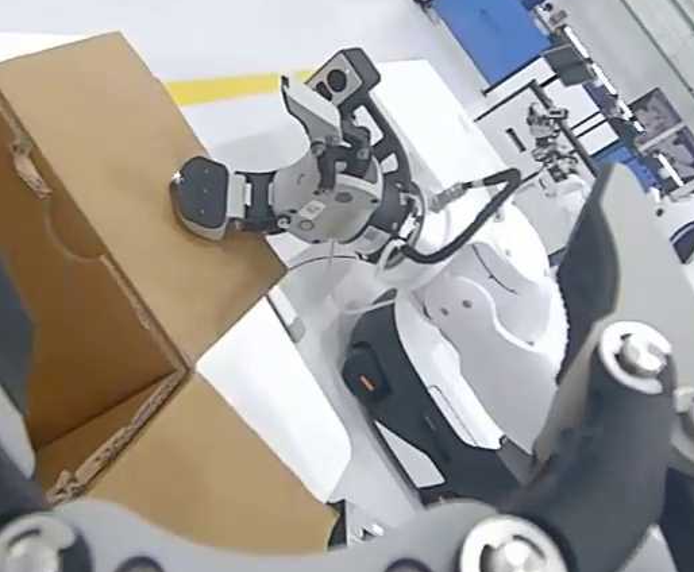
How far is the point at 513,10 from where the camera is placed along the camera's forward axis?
5839 millimetres

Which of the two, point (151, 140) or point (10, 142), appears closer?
point (10, 142)

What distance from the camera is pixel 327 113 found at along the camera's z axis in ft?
1.25

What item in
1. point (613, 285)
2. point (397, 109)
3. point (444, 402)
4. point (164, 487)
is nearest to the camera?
point (613, 285)

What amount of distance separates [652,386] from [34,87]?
0.40 metres

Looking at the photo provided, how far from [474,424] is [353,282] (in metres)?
0.72

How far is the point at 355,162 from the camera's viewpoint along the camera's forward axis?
0.41 meters

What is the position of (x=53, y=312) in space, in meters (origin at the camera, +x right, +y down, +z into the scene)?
(-0.177, 0.018, 0.387)

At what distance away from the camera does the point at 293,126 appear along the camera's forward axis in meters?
2.74

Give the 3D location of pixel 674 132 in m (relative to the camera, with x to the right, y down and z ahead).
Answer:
(2.990, -1.397, 6.030)

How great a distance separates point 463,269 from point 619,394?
0.40 metres

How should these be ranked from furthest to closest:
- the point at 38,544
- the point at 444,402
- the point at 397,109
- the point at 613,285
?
the point at 444,402
the point at 397,109
the point at 613,285
the point at 38,544

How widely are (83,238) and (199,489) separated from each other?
15.3 centimetres

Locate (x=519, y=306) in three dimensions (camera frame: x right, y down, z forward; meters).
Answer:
(0.122, 0.013, 0.492)

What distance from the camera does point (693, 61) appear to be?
598.8 cm

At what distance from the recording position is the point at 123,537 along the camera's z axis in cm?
6.6

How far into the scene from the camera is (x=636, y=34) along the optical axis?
236.08 inches

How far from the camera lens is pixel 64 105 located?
39.0cm

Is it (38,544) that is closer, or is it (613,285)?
(38,544)

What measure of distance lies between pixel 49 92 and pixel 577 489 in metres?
0.40

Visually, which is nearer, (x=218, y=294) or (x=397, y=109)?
(x=218, y=294)

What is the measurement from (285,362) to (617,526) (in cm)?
71.7

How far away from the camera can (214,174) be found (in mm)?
442
